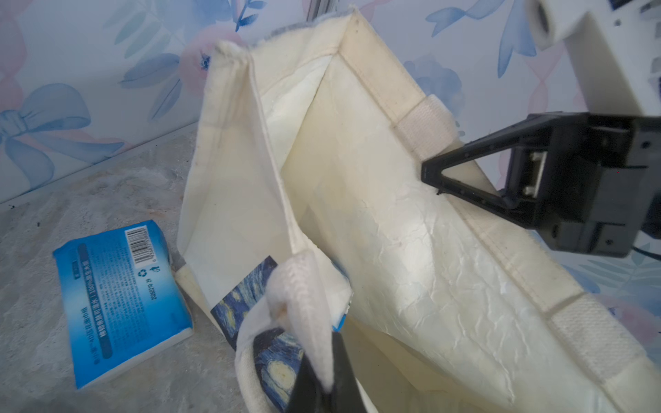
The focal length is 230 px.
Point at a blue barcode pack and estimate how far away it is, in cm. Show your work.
Location: (125, 304)
Edges: (102, 232), (136, 363)
Apparent span = √((136 - 102)² + (363 - 232)²) = 135 px
True span ≈ 13.2 cm
Distance = focal length × true span / apparent span = 230 × 13.2 / 135 = 22.5 cm
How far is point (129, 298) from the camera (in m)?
0.233
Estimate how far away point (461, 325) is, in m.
0.192
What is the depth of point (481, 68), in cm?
38.7
